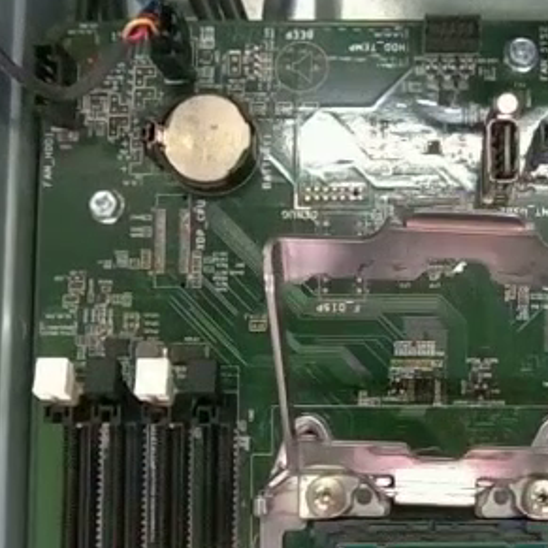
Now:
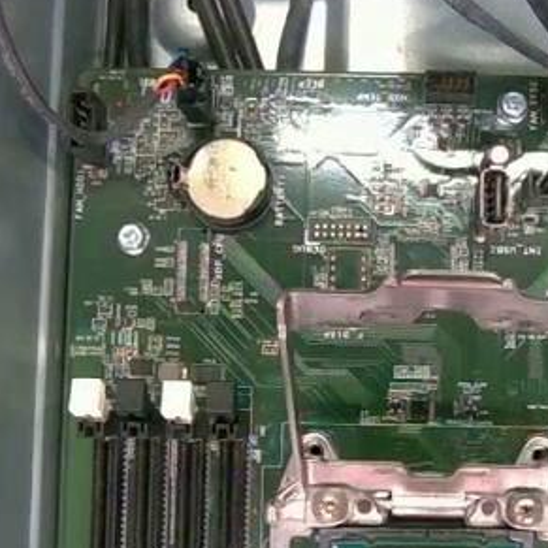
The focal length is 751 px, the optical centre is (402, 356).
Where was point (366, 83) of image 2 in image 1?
[359, 33]
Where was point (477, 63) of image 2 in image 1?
[481, 8]
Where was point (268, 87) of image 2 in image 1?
[252, 39]
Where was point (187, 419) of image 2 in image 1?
[164, 399]
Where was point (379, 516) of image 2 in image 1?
[381, 507]
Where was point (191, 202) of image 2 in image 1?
[168, 164]
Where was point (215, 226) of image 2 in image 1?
[196, 191]
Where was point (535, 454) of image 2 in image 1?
out of view
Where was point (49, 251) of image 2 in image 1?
[14, 220]
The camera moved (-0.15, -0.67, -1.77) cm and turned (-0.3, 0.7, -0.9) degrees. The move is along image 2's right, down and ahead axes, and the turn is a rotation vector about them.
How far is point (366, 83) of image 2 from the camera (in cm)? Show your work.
Match in image 1: (359, 33)
Lens distortion: small
With the camera's turn undone = (359, 33) rotated by (0.3, -0.7, 0.9) degrees = (355, 27)
Disparity in y = 27 - 83 = -56 px
Pixels from centre = 27 - 356 = -329 px
Depth = (focal length * move down - pixels from centre * move ahead) / disparity = (751 * (-0.67) - (-329) * (-1.77)) / (-56) = (-503.17 - 582.33) / (-56) = -1085.5 / (-56) = 19.4 cm
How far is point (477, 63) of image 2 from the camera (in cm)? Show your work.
Match in image 1: (481, 8)
Lens distortion: small
With the camera's turn undone = (481, 8) rotated by (0.3, -0.7, 0.9) degrees = (477, 5)
Disparity in y = 5 - 63 = -58 px
Pixels from centre = 5 - 356 = -351 px
Depth = (focal length * move down - pixels from centre * move ahead) / disparity = (751 * (-0.67) - (-351) * (-1.77)) / (-58) = (-503.17 - 621.27) / (-58) = -1124.44 / (-58) = 19.4 cm
